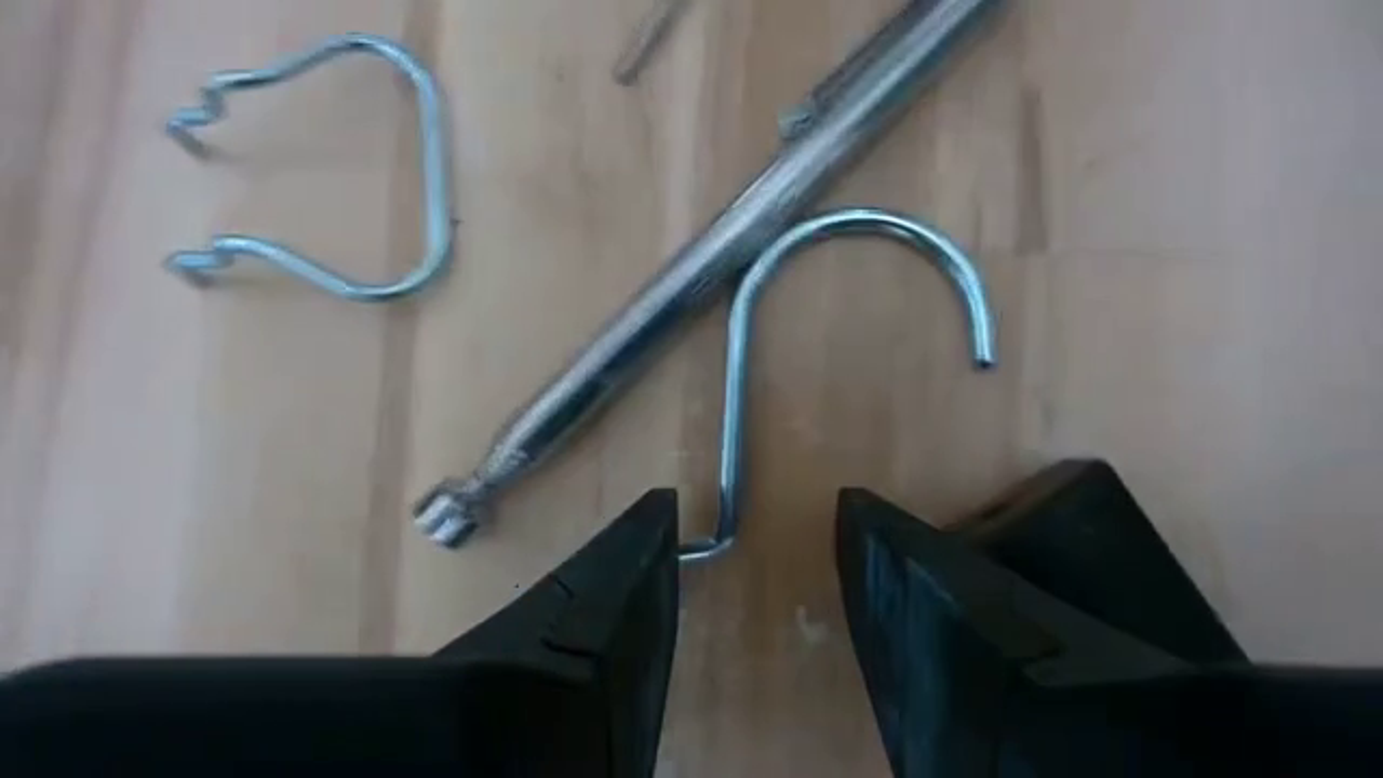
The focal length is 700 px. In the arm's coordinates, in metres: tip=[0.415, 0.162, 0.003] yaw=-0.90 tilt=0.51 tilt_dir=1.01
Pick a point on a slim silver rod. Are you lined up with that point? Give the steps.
Slim silver rod: at (714, 258)
Where the gripper would land: (765, 511)
Error right in the image ≈ -0.007 m
Error up in the image ≈ 0.040 m
Image right, in the arm's axes = (cos(yaw), sin(yaw)) = (cos(-0.90), sin(-0.90)) = (0.622, -0.783)
Image up, in the arm's axes = (-sin(yaw), cos(yaw)) = (0.783, 0.622)
Move = error right × image right + error up × image up = -0.007 × (0.622, -0.783) + 0.040 × (0.783, 0.622) = (0.027, 0.030) m
Target = tip + move = (0.415, 0.162) + (0.027, 0.030) = (0.442, 0.192) m
Length of the move = √(0.027² + 0.030²) = 0.040 m
Lined up (within 0.02 m)? 0.040 ≥ 0.02, so no
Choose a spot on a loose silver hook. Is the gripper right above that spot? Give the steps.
Loose silver hook: at (744, 370)
Where the gripper would land: (765, 511)
Error right in the image ≈ -0.003 m
Error up in the image ≈ 0.022 m
Image right, in the arm's axes = (cos(yaw), sin(yaw)) = (cos(-0.90), sin(-0.90)) = (0.622, -0.783)
Image up, in the arm's axes = (-sin(yaw), cos(yaw)) = (0.783, 0.622)
Move = error right × image right + error up × image up = -0.003 × (0.622, -0.783) + 0.022 × (0.783, 0.622) = (0.015, 0.016) m
Target = tip + move = (0.415, 0.162) + (0.015, 0.016) = (0.430, 0.178) m
Length of the move = √(0.015² + 0.016²) = 0.022 m
Lined up (within 0.02 m)? 0.022 ≥ 0.02, so no
